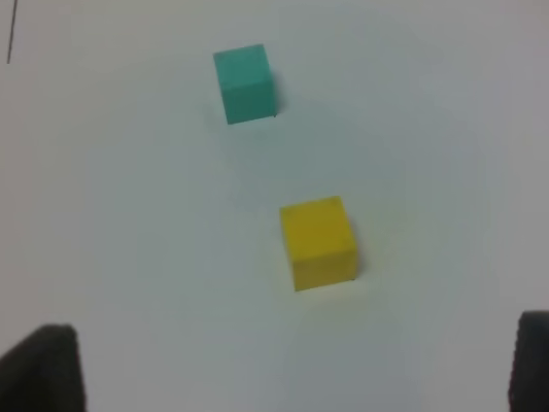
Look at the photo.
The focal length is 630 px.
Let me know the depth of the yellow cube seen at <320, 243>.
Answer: The yellow cube seen at <320, 243> sits about 372 mm away.
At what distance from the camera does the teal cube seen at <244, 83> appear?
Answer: It's about 459 mm away.
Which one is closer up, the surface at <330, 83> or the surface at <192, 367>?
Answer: The nearer one is the surface at <192, 367>.
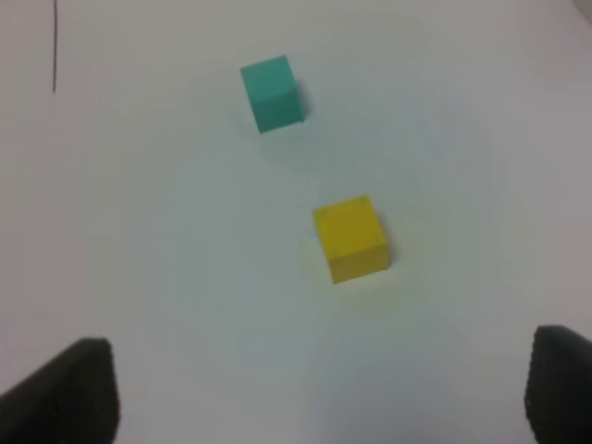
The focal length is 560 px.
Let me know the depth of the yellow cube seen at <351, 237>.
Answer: The yellow cube seen at <351, 237> sits about 360 mm away.
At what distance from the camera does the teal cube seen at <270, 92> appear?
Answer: It's about 443 mm away.
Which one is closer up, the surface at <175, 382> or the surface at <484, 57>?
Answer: The nearer one is the surface at <175, 382>.
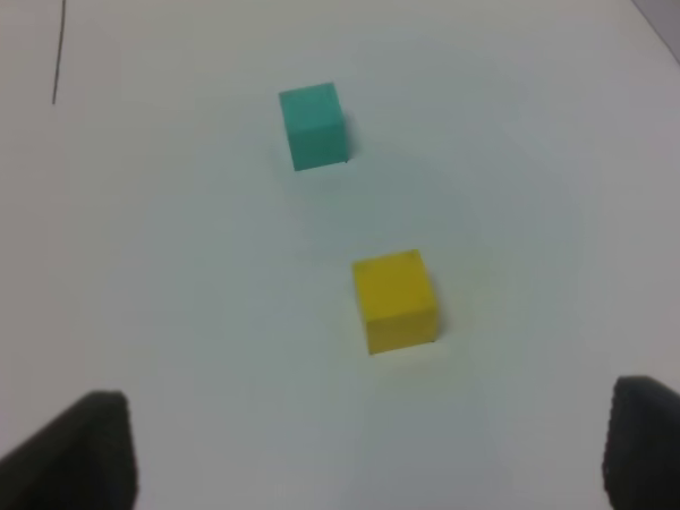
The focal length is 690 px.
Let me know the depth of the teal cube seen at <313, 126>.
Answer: The teal cube seen at <313, 126> sits about 460 mm away.
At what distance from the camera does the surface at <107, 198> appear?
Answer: It's about 485 mm away.
